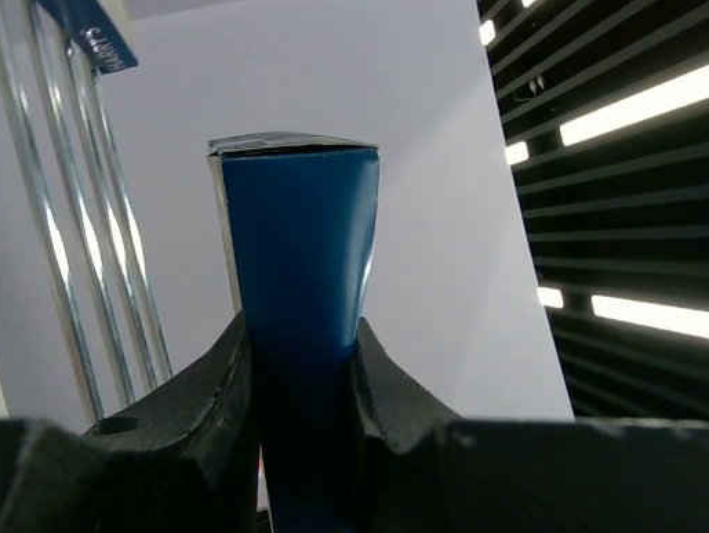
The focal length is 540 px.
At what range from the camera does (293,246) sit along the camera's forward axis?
0.11 metres

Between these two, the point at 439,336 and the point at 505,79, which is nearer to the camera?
the point at 439,336

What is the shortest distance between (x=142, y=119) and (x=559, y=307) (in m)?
3.02

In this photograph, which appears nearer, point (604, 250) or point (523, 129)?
point (604, 250)

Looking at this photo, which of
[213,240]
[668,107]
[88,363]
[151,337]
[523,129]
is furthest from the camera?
[523,129]

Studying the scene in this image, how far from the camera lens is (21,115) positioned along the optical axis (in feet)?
0.85

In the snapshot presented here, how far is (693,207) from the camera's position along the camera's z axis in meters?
2.24

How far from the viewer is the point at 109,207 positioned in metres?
0.38

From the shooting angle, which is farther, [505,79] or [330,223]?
[505,79]

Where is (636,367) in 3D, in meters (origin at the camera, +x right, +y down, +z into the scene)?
(1.451, 0.522, 2.846)

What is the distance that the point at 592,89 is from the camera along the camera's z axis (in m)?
2.61

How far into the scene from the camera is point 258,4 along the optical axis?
36.85 inches

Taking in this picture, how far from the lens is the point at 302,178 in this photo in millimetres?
109

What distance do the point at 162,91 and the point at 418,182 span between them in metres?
0.48

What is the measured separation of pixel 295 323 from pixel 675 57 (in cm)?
249.7

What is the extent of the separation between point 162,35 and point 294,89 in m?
0.24

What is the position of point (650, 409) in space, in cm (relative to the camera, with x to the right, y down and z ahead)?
(149.8, 72.3, 280.2)

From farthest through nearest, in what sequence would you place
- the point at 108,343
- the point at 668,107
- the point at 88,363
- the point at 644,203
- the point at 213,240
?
the point at 644,203
the point at 668,107
the point at 213,240
the point at 108,343
the point at 88,363

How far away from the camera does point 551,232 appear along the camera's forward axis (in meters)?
3.32

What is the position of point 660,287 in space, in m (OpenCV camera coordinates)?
(1.423, 0.099, 2.574)

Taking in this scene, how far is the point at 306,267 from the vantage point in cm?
11.5

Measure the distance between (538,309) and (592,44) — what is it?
2000 millimetres

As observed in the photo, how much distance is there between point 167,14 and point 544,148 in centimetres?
259.6
